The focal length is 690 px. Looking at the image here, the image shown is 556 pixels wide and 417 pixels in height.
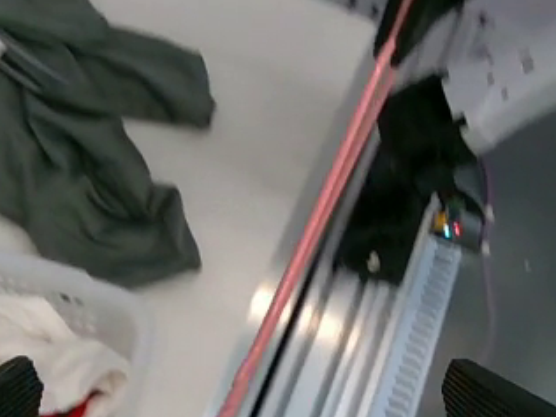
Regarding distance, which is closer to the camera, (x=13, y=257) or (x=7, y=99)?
(x=13, y=257)

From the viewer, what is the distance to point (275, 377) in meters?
0.593

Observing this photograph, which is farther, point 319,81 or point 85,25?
point 319,81

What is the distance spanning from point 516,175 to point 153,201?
39.9 centimetres

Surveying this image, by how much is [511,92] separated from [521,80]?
0.46 inches

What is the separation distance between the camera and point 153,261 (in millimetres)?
616

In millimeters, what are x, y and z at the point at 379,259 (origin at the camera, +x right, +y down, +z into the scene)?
(97, 50, 662)

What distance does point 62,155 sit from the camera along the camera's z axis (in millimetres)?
615

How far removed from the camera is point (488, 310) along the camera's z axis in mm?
672

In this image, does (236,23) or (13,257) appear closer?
(13,257)

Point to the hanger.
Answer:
(284, 280)

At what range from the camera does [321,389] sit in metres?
0.596

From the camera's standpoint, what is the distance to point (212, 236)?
65.4 centimetres

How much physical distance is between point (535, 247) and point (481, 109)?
0.746 ft

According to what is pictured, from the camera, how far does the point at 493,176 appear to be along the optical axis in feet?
2.489

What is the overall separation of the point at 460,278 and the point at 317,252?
0.145m

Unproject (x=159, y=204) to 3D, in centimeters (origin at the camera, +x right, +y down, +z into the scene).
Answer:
(-10.9, -0.2, 62.9)

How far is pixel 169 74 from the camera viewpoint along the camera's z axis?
2.313 ft
